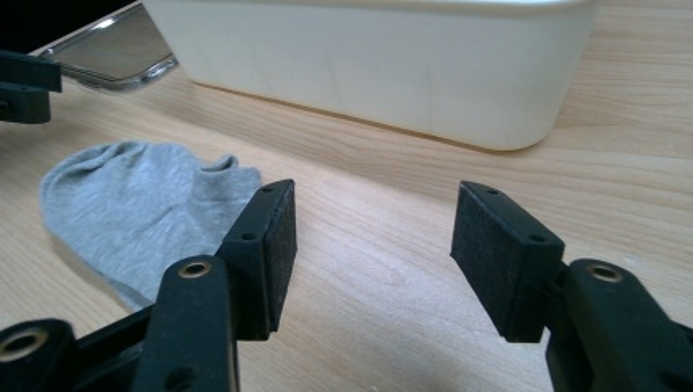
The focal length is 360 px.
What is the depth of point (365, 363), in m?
0.126
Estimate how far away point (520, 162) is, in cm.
17.8
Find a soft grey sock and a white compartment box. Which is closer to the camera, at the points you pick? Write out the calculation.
Soft grey sock: at (143, 208), depth ≈ 18.8 cm
White compartment box: at (451, 69), depth ≈ 15.8 cm
Compare the depths: 15.8 < 18.8
Answer: white compartment box
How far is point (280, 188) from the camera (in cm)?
9.7
